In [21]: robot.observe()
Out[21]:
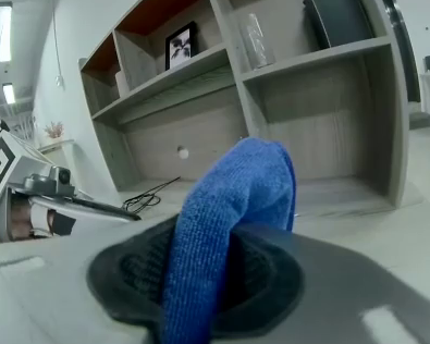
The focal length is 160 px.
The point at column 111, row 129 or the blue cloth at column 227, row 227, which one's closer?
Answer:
the blue cloth at column 227, row 227
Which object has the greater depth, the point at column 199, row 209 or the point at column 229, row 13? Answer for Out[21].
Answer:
the point at column 229, row 13
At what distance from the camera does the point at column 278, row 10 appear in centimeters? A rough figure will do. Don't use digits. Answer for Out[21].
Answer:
twenty-five centimetres
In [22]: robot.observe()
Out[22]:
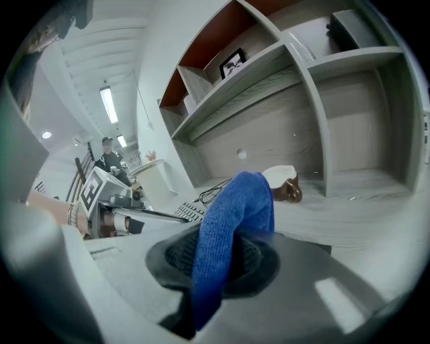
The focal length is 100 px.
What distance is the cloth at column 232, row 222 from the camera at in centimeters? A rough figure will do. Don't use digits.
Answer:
eight centimetres
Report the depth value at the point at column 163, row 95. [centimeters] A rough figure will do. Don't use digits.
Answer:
forty-two centimetres
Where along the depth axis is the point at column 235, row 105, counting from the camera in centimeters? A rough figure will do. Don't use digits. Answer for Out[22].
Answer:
thirty-four centimetres
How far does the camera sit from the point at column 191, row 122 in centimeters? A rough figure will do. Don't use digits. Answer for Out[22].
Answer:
forty-three centimetres
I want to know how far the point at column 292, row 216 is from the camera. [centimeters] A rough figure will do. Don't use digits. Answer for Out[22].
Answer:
eighteen centimetres
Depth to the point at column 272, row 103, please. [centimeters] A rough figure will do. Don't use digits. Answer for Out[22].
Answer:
twenty-six centimetres
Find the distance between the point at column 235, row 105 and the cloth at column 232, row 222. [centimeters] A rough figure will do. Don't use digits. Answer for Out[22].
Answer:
thirty-nine centimetres
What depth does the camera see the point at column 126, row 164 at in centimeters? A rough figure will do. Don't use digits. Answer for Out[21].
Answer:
seventy centimetres
